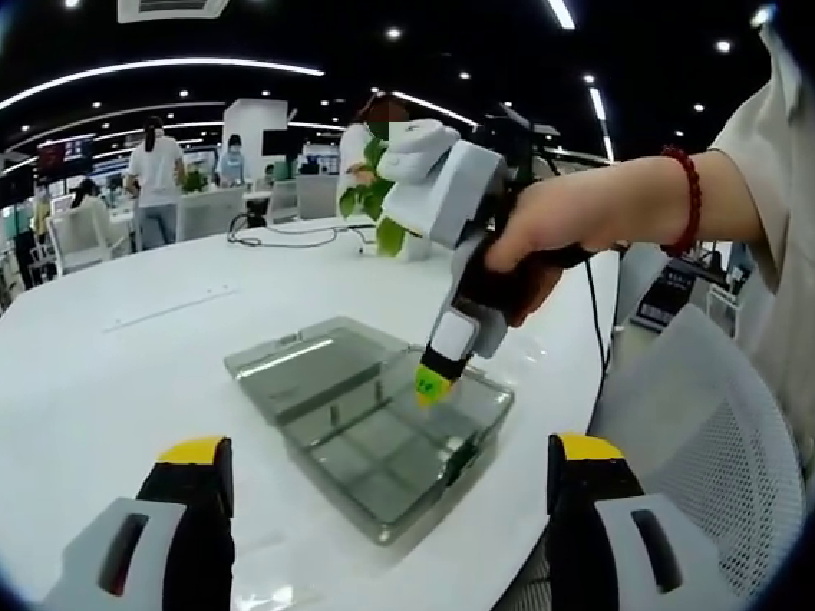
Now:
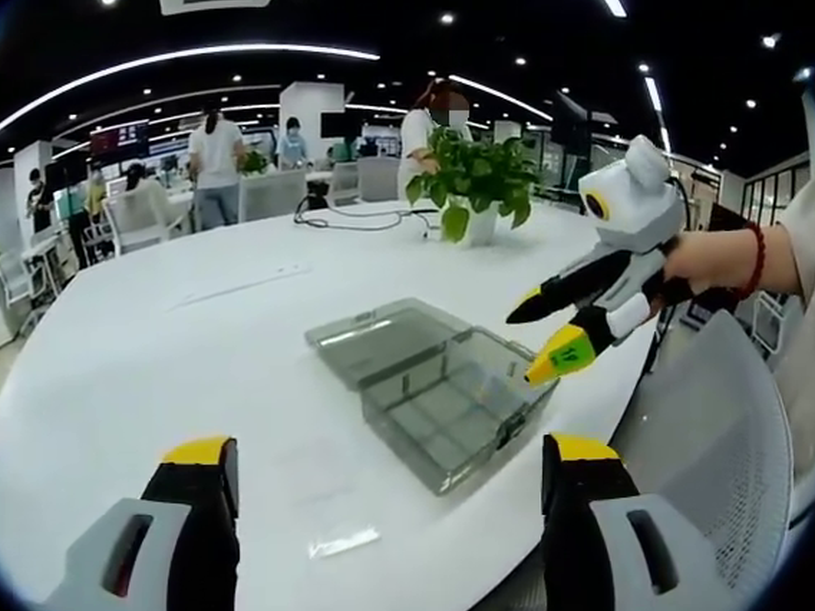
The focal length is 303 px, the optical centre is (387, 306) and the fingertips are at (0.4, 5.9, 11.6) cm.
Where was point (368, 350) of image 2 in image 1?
[292, 377]
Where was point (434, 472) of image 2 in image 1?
[368, 521]
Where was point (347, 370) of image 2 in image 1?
[268, 402]
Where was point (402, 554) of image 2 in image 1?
out of view
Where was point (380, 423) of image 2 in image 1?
[305, 464]
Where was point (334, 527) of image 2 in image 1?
[266, 582]
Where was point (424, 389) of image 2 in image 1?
[357, 419]
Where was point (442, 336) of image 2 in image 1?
[375, 357]
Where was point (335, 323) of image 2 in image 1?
[257, 347]
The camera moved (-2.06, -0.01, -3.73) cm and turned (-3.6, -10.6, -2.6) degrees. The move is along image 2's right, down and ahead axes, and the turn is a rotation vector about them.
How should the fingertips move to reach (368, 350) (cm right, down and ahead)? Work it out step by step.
Same point in image 1: (292, 377)
Lens distortion: too large to triangulate
Depth: about 32.4 cm
Right of the camera = (x - centre x) * depth / focal length = (368 - 387) * 32.4 / 303 = -2.0 cm
Down from the camera = (y - centre y) * depth / focal length = (350 - 306) * 32.4 / 303 = 4.7 cm
From the fingertips = (right, down, depth) - fingertips = (-2.0, 4.7, 32.4) - (0.4, 5.9, 11.6) = (-2.4, -1.2, 20.8) cm
Between the fingers? no
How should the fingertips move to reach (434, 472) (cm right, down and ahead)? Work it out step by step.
Same point in image 1: (368, 521)
Lens distortion: too large to triangulate
Depth: about 18.8 cm
Right of the camera: about 3.3 cm
Down from the camera: about 11.6 cm
From the fingertips = (right, down, depth) - fingertips = (3.3, 11.6, 18.8) - (0.4, 5.9, 11.6) = (2.9, 5.7, 7.2) cm
Between the fingers? no
